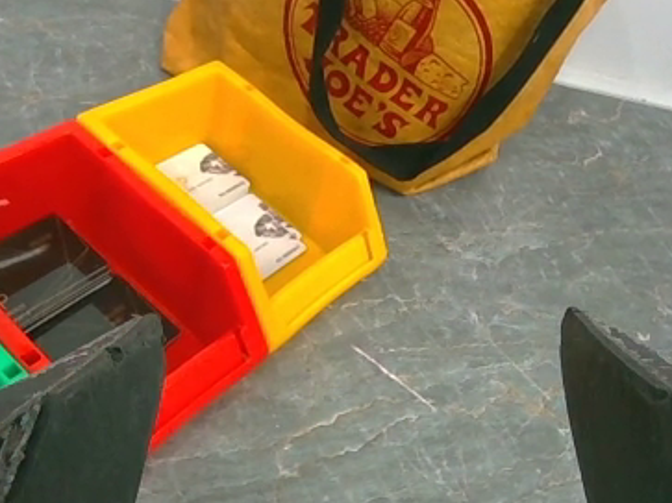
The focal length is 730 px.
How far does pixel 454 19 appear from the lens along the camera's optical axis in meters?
0.469

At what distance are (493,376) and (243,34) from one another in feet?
1.040

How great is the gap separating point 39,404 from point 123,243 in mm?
369

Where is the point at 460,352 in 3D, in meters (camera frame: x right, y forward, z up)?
(0.087, 0.504, -0.070)

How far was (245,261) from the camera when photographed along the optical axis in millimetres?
408

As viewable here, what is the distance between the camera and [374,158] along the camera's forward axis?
1.812ft

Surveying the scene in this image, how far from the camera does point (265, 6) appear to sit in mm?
535

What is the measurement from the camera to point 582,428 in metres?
0.133

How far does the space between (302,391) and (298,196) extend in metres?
0.141

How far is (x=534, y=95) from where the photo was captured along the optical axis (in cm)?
55.9

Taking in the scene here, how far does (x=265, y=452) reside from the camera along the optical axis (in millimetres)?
422

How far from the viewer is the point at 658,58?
793 millimetres

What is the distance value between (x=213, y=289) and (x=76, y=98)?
24.4 centimetres

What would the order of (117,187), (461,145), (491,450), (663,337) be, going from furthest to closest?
(663,337)
(461,145)
(491,450)
(117,187)

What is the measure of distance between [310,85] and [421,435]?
252mm

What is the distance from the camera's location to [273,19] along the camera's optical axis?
537mm

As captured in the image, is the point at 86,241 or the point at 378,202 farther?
the point at 378,202

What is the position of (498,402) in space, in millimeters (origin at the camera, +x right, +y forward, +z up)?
(110, 485, -101)

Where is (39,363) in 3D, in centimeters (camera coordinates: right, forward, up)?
(-13.4, 33.6, -5.1)

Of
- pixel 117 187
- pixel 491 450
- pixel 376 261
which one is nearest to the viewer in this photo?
pixel 117 187

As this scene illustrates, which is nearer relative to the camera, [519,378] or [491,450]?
[491,450]

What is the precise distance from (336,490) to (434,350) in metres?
0.127

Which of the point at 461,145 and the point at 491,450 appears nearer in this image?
the point at 491,450
